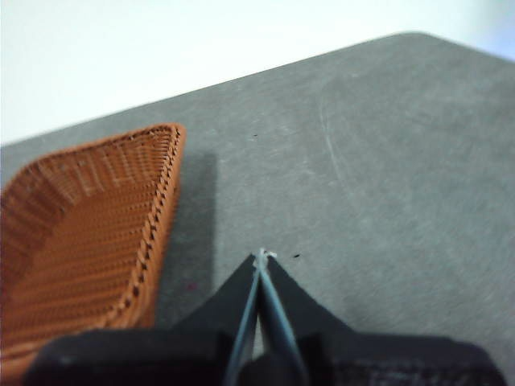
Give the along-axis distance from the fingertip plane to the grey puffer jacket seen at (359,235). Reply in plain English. This photo doesn't show any grey puffer jacket.
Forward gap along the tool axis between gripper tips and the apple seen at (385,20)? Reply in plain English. There isn't an apple in this view.
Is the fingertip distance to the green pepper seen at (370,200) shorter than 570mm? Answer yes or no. No green pepper in view, so I can't say.
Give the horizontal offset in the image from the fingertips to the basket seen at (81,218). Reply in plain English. Probably 197mm left.
